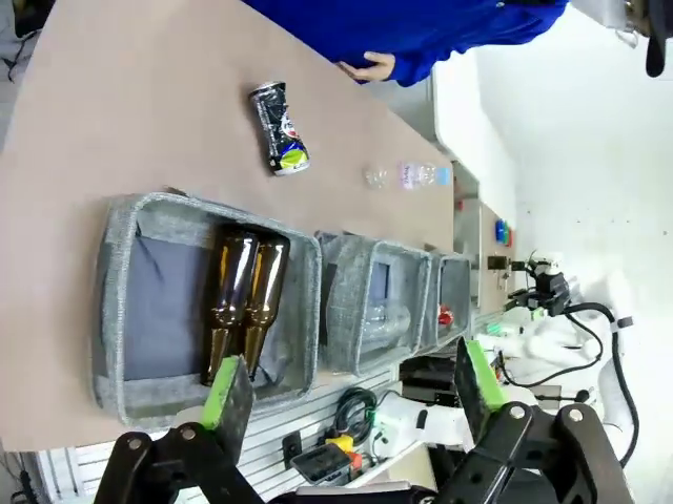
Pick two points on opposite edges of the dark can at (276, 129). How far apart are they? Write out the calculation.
Actual span ~ 4.7 cm
Edge pixels: (261, 134), (293, 124)
Span in the image = sqrt((293 - 261)**2 + (134 - 124)**2) = 34 px
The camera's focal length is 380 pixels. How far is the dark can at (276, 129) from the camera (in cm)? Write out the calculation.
Distance = focal length * actual span / span in the image = 380 * 4.7 / 34 = 52.5 cm
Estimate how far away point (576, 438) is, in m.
0.077
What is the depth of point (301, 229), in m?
0.607
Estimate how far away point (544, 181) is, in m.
3.073
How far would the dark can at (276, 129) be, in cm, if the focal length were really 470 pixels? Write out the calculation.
Distance = focal length * actual span / span in the image = 470 * 4.7 / 34 = 65.0 cm
